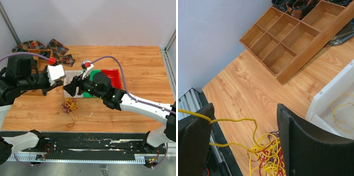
### Tell me whether the jaws would still fall short of the wooden organiser @ (296, 36) once pushed 50 cm along their axis. Write 1 for yes and 0 for no.
0

### For the wooden organiser @ (296, 36), what's the left/right correction for the gripper?
right by 14.4 cm

